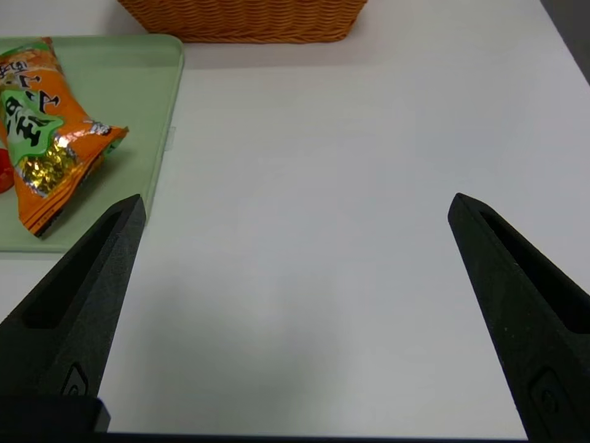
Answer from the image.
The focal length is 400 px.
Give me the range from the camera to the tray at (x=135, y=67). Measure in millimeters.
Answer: 412 millimeters
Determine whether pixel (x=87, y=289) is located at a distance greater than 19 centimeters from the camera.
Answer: no
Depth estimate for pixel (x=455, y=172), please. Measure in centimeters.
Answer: 34.6 centimeters
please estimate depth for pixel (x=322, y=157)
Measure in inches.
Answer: 13.9 inches
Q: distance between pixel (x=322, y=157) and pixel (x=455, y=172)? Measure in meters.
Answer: 0.111 meters
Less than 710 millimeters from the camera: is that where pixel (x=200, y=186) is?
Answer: yes
